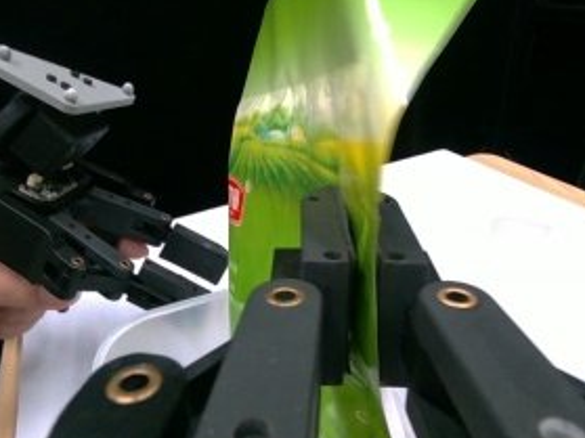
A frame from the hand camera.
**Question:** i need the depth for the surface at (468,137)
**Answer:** The surface at (468,137) has a depth from the camera of 148.4cm.

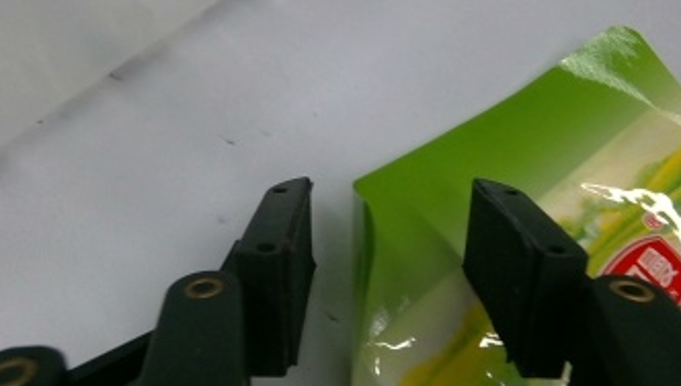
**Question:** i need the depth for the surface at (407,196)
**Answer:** The surface at (407,196) has a depth from the camera of 10.1cm.

